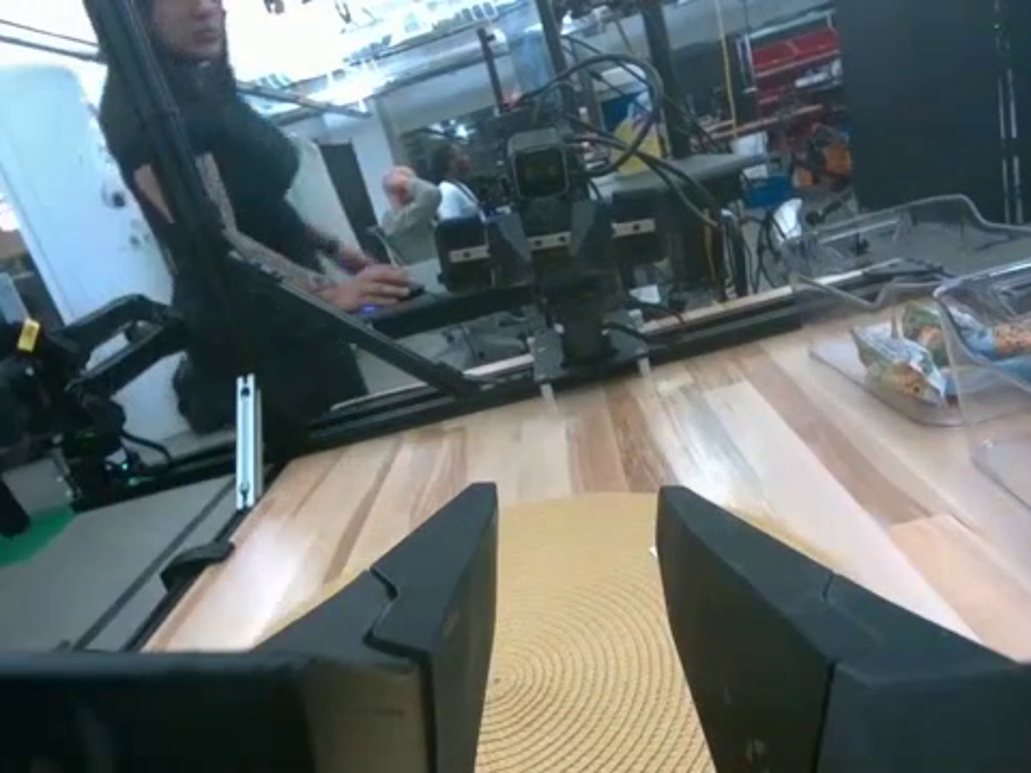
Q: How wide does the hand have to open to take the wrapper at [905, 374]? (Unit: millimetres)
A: 42 mm
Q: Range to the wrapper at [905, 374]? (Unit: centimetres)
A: 52.0 cm.
